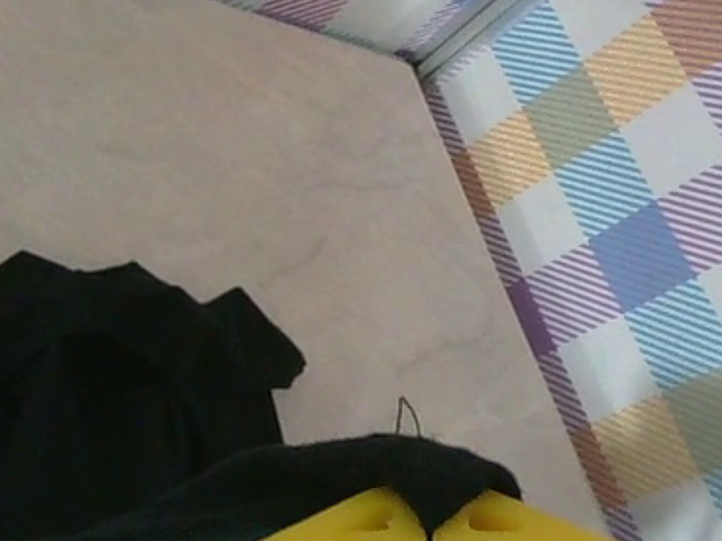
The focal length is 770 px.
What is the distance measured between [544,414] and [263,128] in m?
0.377

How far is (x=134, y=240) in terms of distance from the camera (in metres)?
0.514

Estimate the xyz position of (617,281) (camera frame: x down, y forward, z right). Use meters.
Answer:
(0.011, 0.794, 0.270)

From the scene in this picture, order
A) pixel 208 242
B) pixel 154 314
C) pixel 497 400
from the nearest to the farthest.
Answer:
pixel 154 314
pixel 208 242
pixel 497 400

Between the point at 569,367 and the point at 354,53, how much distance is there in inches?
16.23

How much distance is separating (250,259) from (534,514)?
0.506 meters

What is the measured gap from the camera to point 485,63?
89.9cm

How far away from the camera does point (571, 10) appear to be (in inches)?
32.30

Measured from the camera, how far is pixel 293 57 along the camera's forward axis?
0.738 meters

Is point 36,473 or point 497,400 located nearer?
point 36,473

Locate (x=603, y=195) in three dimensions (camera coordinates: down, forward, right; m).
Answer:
(-0.081, 0.802, 0.259)

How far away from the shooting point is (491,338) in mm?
741

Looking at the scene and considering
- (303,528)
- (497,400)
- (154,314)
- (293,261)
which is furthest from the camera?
(497,400)

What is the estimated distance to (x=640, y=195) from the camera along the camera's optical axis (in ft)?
2.542

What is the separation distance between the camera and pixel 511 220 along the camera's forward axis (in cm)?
88.1

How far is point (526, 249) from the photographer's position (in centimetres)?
86.7

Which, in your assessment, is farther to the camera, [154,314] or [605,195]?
[605,195]

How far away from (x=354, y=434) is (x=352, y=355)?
0.209 feet

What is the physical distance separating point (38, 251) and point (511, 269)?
0.550m

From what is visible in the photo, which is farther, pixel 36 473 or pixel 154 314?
pixel 154 314

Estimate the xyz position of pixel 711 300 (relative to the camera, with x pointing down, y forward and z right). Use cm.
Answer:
(3.0, 72.8, 34.2)

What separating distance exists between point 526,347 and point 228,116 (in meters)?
0.371

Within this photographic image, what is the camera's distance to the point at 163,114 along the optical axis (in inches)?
23.02
